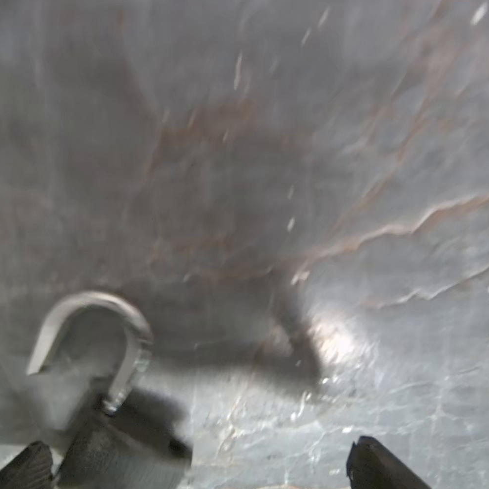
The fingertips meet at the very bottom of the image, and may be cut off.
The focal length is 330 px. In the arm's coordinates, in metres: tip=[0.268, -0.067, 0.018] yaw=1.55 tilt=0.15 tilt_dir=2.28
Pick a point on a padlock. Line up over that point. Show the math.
Padlock: at (125, 466)
Where the gripper would land: (194, 429)
Error right in the image ≈ -0.021 m
Error up in the image ≈ 0.000 m
Image right, in the arm's axes = (cos(yaw), sin(yaw)) = (cos(1.55), sin(1.55)) = (0.021, 1.000)
Image up, in the arm's axes = (-sin(yaw), cos(yaw)) = (-1.000, 0.021)
Move = error right * image right + error up * image up = -0.021 * (0.021, 1.000) + 0.000 * (-1.000, 0.021) = (0.000, -0.021) m
New position = tip + move = (0.268, -0.067) + (0.000, -0.021) = (0.268, -0.088) m
Length of the move = sqrt(0.000^2 + (-0.021)^2) = 0.021 m
Lined up before moving (within 0.02 m)? 0.021 >= 0.02, so no
